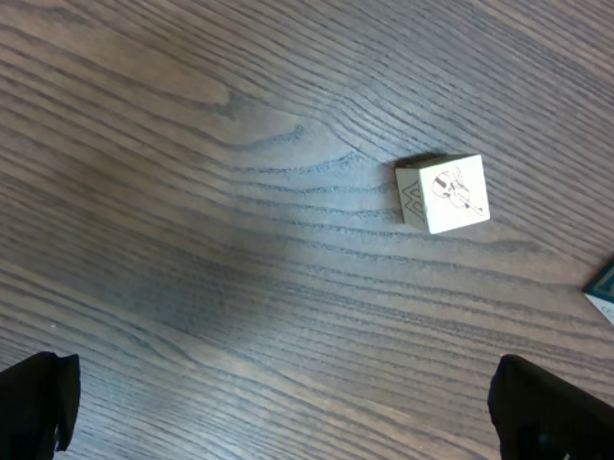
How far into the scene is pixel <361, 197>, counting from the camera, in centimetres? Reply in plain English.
22.0 cm from the camera.
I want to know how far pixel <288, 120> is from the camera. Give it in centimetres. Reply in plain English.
Maybe 20.7 cm.
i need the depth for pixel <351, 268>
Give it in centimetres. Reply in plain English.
That's 22.5 cm.
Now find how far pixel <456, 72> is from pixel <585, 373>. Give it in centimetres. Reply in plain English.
They're about 19.4 cm apart.
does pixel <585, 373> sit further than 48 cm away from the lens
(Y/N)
N
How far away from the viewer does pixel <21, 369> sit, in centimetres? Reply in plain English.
I'd say 8.0 cm.
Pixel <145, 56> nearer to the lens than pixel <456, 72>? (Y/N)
Y
